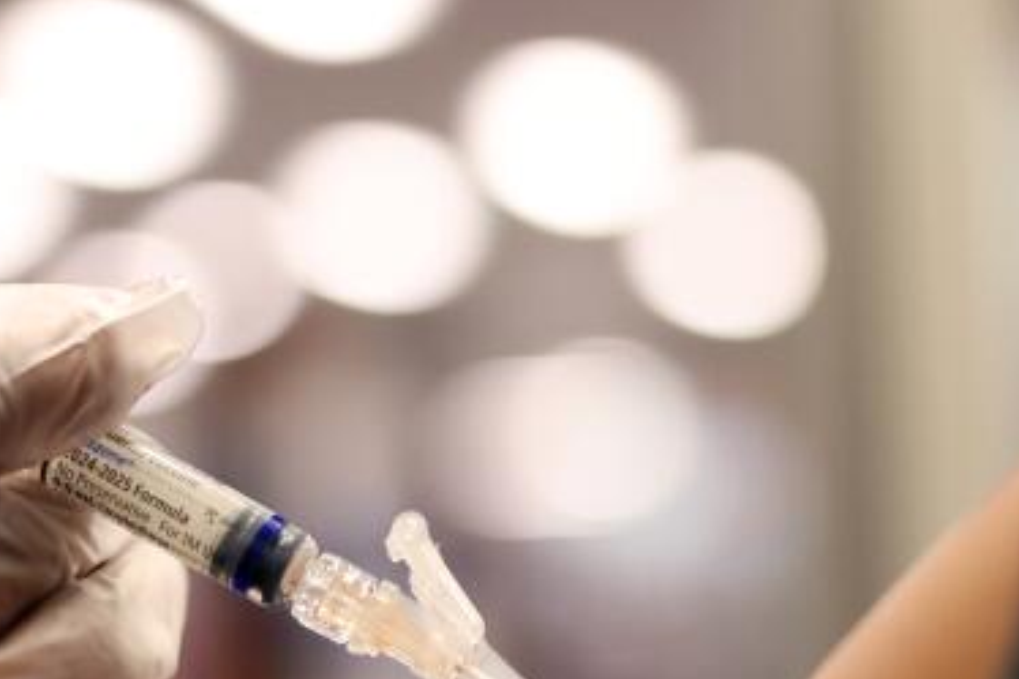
1. Work out how far the syringe barrel near x=186, y=514 is from the camera's viewpoint. (in cm) Leave out the unit.
39.5
2. The syringe barrel near x=186, y=514 from the syringe near x=320, y=582, distance (cm)? Leave out the unit.
2.1
3. How far from the camera would you say the syringe near x=320, y=582 is (cm)? Leave out the unit.
40.3
4. Let me know the depth of the surface at x=20, y=511. (in cm) Leave out the unit.
39.3
5. Distance from camera to the surface at x=434, y=614: does it exceed 30cm? Yes or no?
Yes
6. Depth estimate for the surface at x=118, y=669, please. (in cm) Leave out the unit.
39.2
